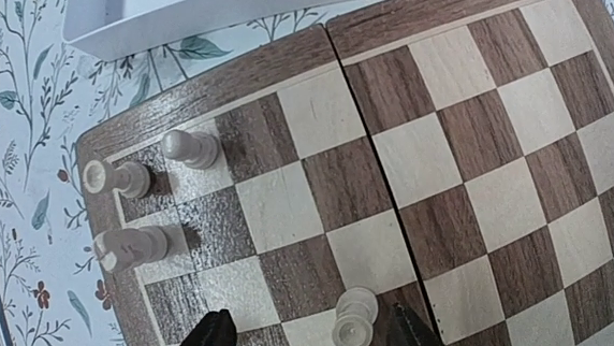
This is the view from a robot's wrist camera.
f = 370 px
the white two-compartment tray @ 133,2 left-right offset from the fingertips:
0.108 m left
Image-frame vertical shift to point the fingers at the white two-compartment tray @ 133,2:
up
the board @ 443,155 horizontal offset from tool tip:
0.054 m right
